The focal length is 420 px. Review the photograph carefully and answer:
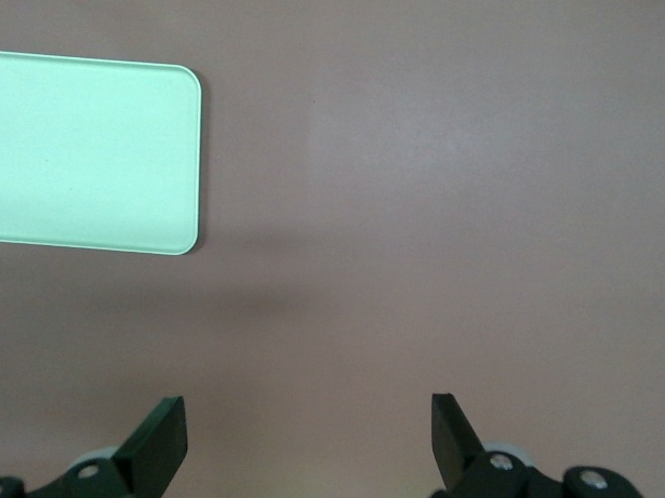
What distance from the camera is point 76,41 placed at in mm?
578

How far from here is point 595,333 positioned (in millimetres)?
623

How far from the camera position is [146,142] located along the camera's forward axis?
0.594 m

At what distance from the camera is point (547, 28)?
0.554 metres

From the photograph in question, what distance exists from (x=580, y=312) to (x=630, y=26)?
400mm

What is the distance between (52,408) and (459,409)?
762 mm

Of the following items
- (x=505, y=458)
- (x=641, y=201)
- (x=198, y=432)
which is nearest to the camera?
(x=505, y=458)

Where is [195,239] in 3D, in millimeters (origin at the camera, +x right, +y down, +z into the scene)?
(-201, -14, 614)

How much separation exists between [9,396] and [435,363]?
68.3cm

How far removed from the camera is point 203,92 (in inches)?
22.98

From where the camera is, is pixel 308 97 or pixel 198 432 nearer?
pixel 308 97

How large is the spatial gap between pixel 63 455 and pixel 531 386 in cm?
76.5

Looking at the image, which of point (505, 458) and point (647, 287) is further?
point (647, 287)

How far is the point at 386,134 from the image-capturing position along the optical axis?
1.918 ft

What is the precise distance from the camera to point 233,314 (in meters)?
0.638

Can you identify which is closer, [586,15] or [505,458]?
[505,458]

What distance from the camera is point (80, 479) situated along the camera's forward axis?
0.100 m

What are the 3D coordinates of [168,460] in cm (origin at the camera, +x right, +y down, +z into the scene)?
(-5.3, 6.8, 13.4)

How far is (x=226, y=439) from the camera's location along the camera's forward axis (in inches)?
26.53

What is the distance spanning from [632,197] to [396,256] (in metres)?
0.346

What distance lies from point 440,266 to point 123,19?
56.2cm

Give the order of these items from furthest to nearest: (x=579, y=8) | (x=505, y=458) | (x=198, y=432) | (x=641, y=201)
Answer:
(x=198, y=432), (x=641, y=201), (x=579, y=8), (x=505, y=458)

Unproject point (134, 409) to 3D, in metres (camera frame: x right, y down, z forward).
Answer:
(-0.318, 0.259, 0.671)
